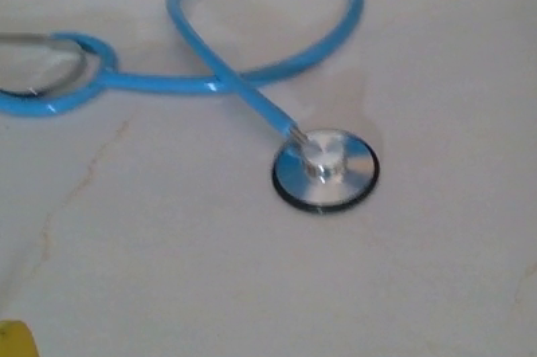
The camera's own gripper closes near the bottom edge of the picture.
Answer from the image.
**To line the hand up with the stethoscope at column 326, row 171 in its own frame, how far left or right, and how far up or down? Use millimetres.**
Go 13 mm to the right and 32 mm down.

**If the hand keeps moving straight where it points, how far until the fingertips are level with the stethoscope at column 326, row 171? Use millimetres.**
128 mm ahead.

